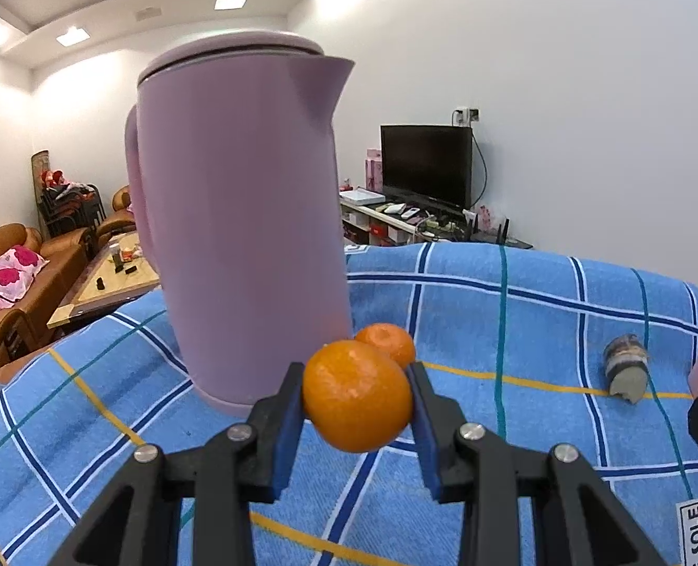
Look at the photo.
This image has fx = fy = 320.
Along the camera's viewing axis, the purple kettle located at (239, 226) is 0.15 metres out.
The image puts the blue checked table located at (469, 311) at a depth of 0.25 metres.
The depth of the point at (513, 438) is 0.16 metres.
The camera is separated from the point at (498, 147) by 1.41 metres.
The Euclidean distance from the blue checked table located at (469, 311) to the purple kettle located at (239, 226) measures 0.19 metres.
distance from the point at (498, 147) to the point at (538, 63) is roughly 0.51 metres
